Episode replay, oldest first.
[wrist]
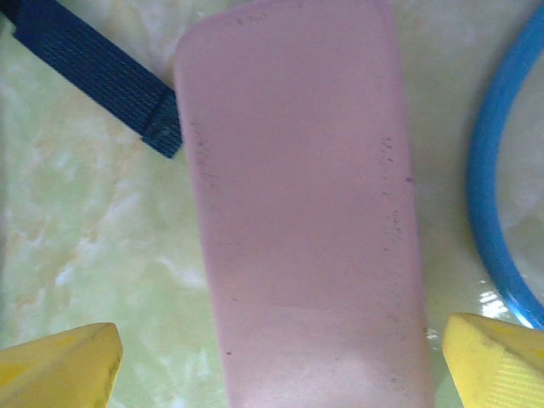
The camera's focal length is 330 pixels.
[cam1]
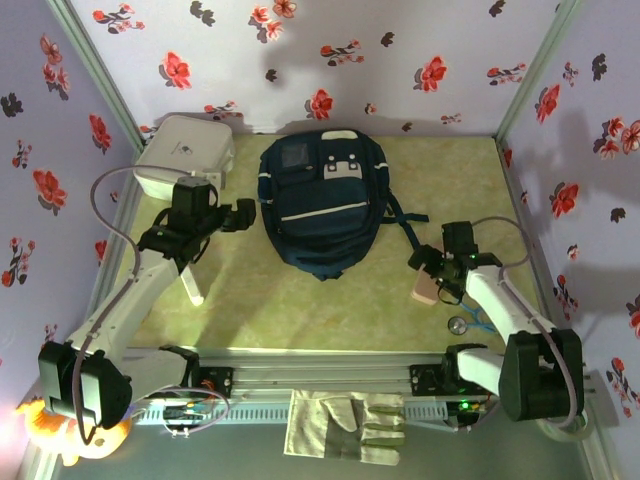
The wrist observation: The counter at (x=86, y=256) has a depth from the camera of 0.16 m.
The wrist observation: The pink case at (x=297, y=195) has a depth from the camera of 0.10 m.
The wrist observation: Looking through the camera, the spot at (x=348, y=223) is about 0.10 m away.
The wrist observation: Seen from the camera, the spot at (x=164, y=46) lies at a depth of 0.14 m.
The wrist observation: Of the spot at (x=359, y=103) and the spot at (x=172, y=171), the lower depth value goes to the spot at (x=359, y=103).
